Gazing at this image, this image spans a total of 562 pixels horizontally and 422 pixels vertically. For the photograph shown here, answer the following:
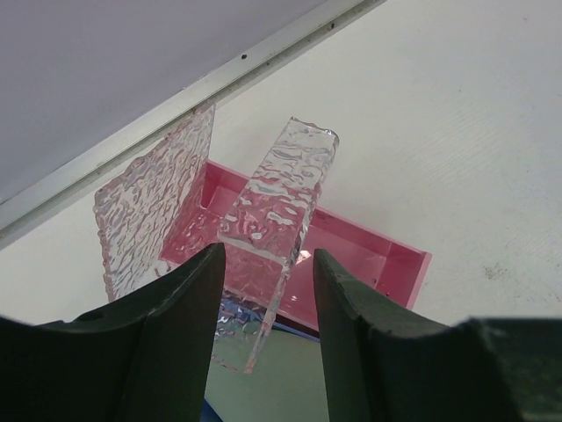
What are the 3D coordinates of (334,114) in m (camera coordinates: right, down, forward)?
(0.050, -0.091, 0.314)

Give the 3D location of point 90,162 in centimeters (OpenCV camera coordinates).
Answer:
(-17.5, -4.9, 31.6)

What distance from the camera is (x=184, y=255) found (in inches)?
8.86

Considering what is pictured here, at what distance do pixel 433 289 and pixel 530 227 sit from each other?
0.103 m

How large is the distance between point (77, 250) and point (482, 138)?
373mm

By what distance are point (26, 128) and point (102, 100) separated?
0.058 meters

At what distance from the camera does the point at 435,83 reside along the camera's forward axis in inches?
12.50

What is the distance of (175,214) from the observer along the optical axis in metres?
0.212

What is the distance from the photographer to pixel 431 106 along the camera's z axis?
12.37 inches

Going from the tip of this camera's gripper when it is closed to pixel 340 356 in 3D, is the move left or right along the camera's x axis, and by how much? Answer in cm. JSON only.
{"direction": "right", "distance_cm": 2.0}

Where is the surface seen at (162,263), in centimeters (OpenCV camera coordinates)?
(-7.3, 3.0, 21.5)

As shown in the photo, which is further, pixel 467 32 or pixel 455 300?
pixel 467 32

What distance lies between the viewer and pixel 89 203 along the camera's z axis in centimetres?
30.2

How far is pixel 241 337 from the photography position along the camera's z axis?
0.634ft

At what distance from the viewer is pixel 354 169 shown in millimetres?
306

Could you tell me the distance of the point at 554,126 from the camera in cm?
31.1

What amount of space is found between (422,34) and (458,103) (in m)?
0.075

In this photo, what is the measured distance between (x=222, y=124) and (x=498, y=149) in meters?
0.250

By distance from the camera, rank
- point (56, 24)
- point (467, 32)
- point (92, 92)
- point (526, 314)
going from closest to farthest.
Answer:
1. point (56, 24)
2. point (92, 92)
3. point (526, 314)
4. point (467, 32)

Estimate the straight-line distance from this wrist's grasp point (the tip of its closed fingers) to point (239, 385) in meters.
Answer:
0.090

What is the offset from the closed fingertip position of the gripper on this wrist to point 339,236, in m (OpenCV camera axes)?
(0.055, 0.001, 0.140)

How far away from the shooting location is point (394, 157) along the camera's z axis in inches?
12.11

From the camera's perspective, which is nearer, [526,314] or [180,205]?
[180,205]

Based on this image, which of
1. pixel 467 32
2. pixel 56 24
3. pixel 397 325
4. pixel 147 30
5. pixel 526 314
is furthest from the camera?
pixel 467 32

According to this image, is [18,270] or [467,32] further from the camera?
[467,32]

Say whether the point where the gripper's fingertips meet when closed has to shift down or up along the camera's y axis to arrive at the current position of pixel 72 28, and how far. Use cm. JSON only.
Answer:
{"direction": "up", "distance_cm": 13.2}

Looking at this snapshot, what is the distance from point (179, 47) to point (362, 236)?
0.210 meters
